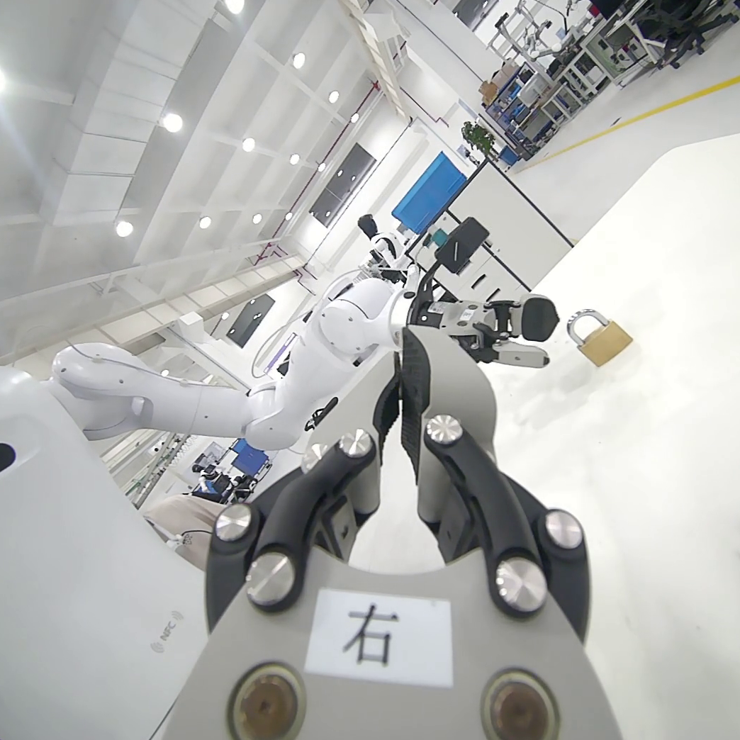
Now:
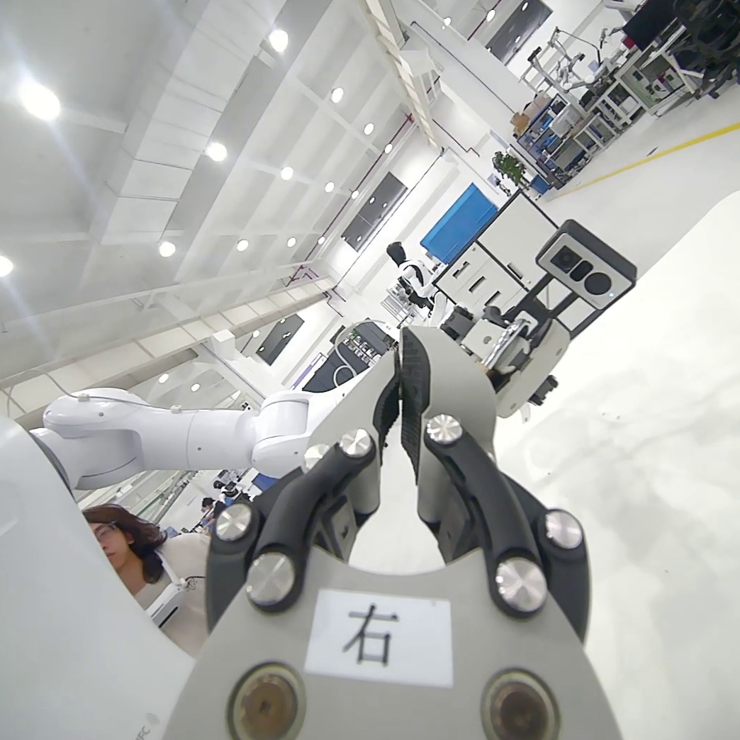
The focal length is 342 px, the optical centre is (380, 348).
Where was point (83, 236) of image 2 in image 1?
[33, 218]
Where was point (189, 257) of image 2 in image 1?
[148, 237]
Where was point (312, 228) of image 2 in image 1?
[279, 203]
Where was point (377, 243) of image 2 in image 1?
[347, 218]
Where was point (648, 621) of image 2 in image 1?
[584, 478]
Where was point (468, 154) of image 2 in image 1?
[437, 125]
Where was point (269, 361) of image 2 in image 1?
[241, 343]
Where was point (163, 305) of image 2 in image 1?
[124, 288]
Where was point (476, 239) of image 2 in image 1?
[447, 209]
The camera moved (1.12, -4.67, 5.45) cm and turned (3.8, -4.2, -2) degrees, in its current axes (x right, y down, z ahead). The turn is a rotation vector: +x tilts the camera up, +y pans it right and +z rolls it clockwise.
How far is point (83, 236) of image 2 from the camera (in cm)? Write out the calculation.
Match in image 1: (33, 218)
Lens distortion: too large to triangulate
Depth ≈ 298.0 cm
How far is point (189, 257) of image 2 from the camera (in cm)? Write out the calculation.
Match in image 1: (148, 237)
Lens distortion: too large to triangulate
Depth ≈ 418.5 cm
